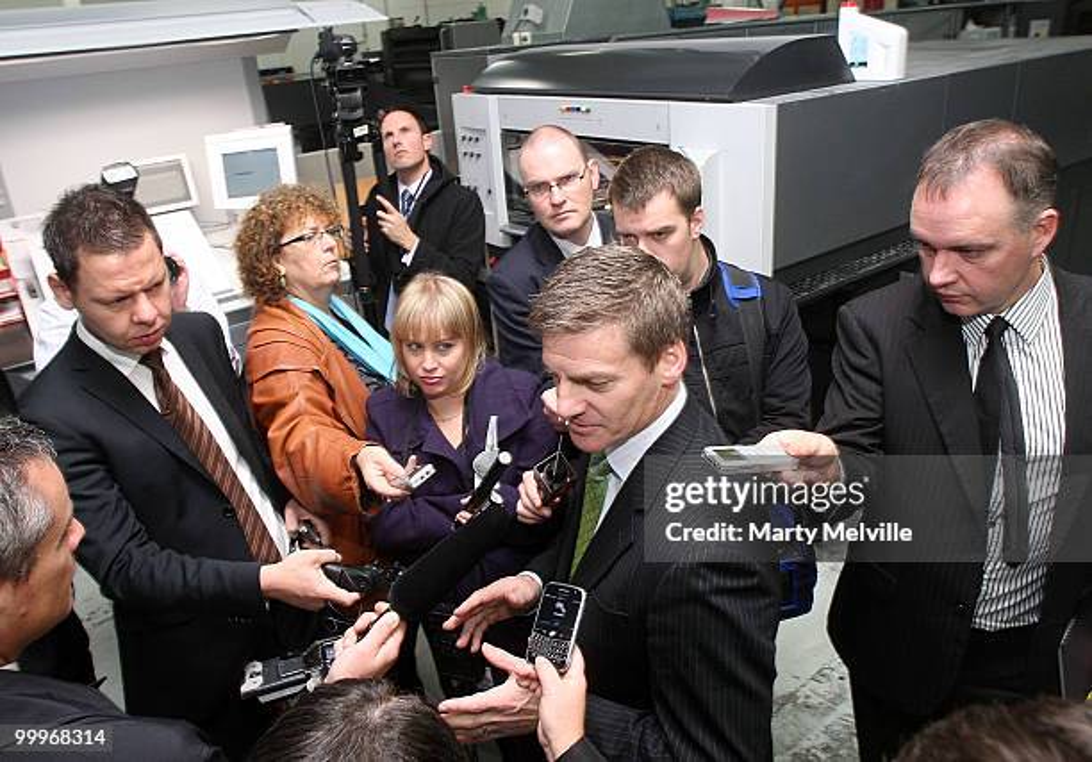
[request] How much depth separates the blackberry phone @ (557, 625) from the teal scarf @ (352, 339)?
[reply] By about 0.91 m.
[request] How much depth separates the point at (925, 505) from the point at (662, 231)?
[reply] By about 0.33 m.
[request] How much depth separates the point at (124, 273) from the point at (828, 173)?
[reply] By about 0.82 m.
